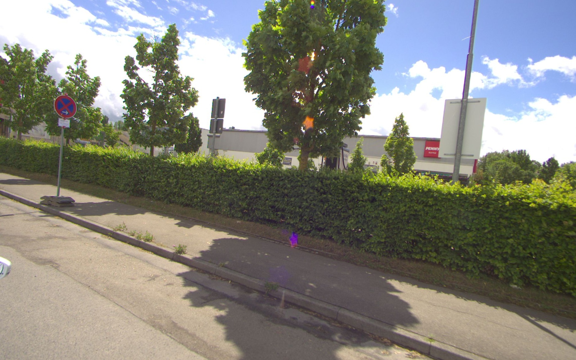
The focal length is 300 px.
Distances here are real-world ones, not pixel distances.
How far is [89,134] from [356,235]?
1420 cm

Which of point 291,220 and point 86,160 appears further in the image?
point 86,160

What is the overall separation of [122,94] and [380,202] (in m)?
8.99

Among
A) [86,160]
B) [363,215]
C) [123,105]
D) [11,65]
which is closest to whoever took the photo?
[363,215]

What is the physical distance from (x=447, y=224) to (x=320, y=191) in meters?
2.64

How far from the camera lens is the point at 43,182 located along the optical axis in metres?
13.3

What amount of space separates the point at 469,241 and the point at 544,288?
1.21 metres

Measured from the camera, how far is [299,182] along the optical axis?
23.1ft

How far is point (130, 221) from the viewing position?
7.29 m

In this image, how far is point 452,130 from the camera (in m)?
6.27

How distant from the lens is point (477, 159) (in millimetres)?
5977

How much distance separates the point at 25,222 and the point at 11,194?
4061 millimetres

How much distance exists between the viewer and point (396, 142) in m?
22.5

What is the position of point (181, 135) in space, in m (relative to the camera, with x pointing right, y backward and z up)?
(-3.92, -10.76, 1.84)

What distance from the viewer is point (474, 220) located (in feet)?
17.0

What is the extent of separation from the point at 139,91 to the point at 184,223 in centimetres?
504

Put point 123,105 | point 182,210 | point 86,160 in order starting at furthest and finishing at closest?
point 86,160 → point 123,105 → point 182,210

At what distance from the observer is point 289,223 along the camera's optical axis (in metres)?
7.41

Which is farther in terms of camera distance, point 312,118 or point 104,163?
point 104,163

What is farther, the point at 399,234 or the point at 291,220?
the point at 291,220

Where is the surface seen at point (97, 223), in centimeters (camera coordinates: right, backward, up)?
(-428, -661, -76)

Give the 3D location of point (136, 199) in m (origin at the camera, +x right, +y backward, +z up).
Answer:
(-5.60, -10.85, -0.39)

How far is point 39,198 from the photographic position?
906 cm
